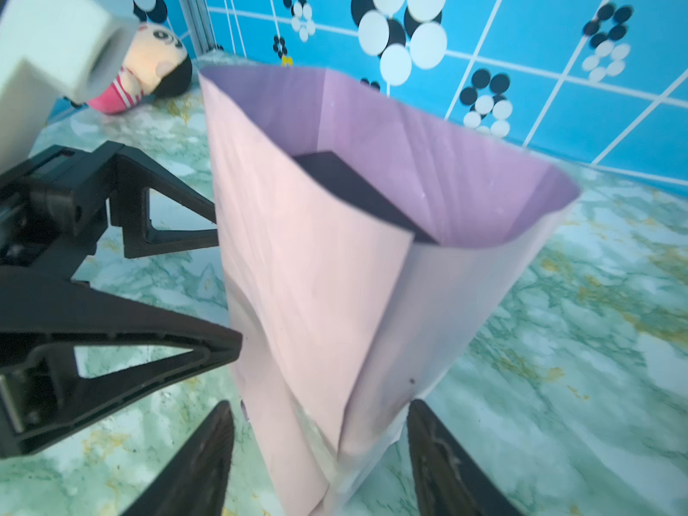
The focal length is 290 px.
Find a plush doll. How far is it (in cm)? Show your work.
Pixel: (157, 68)
Endpoints: (128, 108), (177, 37)
Apparent size = √((177 − 128)² + (108 − 37)²) = 86 px
Actual size ≈ 13.8 cm
Distance from the camera = focal length × actual size ÷ apparent size = 290 × 13.8 ÷ 86 = 46.5 cm
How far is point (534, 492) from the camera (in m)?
0.18
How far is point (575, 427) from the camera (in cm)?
20.7
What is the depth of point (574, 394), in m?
0.22
